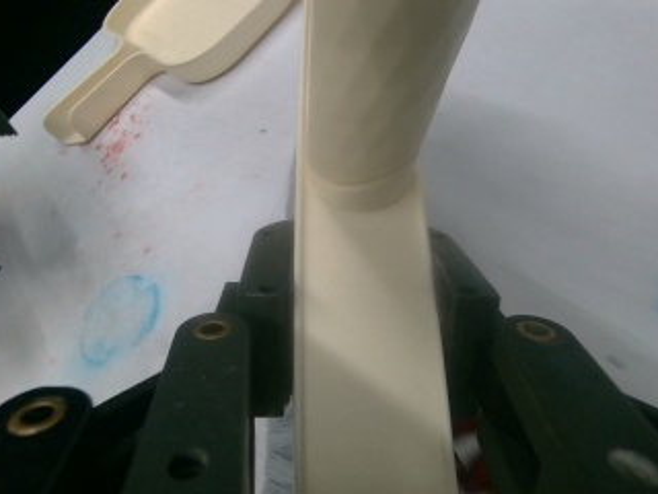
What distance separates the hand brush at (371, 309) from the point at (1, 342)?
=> Roughly 244 mm.
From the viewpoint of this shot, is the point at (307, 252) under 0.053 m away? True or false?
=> false
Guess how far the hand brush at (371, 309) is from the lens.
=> It's 84 mm away.
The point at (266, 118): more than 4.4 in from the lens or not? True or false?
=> true
